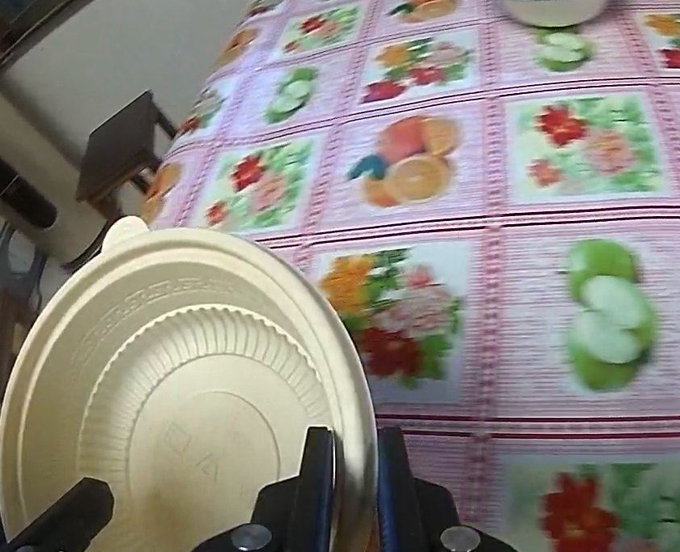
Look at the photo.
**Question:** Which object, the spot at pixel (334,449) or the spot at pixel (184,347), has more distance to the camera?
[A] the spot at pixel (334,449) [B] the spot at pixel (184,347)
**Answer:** B

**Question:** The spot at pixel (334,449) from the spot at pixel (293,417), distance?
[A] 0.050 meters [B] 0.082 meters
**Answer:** A

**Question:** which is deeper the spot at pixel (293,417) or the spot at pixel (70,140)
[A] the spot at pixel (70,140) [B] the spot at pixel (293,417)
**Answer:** A

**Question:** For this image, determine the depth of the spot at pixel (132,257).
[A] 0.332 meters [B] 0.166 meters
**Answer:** B

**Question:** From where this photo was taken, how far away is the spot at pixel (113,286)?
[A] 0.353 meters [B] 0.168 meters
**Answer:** B

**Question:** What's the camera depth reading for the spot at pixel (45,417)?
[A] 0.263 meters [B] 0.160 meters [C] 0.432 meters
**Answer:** B

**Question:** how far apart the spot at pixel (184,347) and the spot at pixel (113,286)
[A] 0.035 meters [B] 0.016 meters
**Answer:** A

